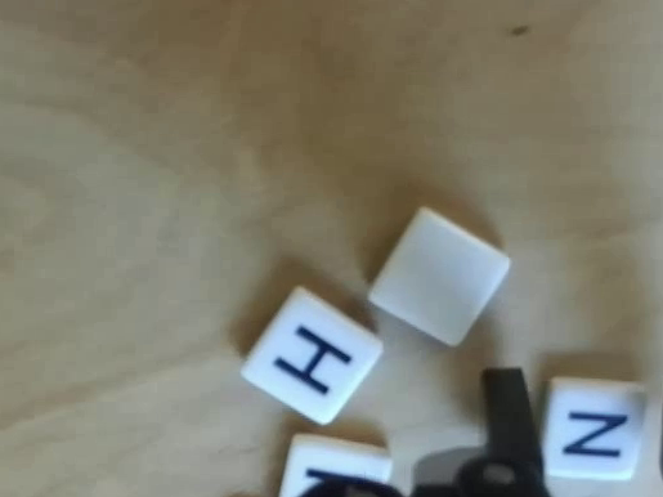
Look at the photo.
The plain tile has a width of 0.019 metres.
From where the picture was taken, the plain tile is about 0.161 metres away.
